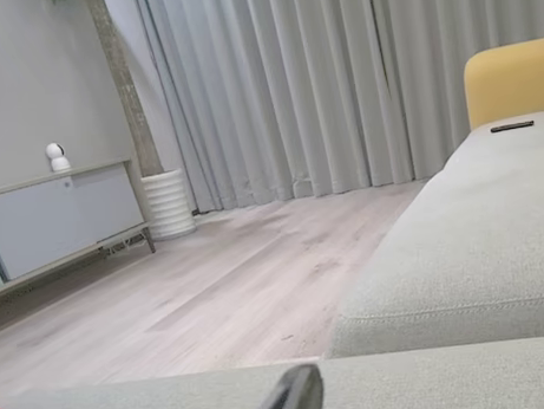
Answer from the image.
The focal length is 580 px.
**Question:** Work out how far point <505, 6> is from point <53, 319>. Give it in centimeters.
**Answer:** 291.5 cm.

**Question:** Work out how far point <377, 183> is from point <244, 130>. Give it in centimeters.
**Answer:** 95.4 cm.

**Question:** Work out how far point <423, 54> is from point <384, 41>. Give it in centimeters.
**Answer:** 25.4 cm.

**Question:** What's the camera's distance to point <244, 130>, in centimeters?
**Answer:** 428.7 cm.

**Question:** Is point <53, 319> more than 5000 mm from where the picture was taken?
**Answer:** No.

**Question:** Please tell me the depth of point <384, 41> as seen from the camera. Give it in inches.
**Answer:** 150.7 in.

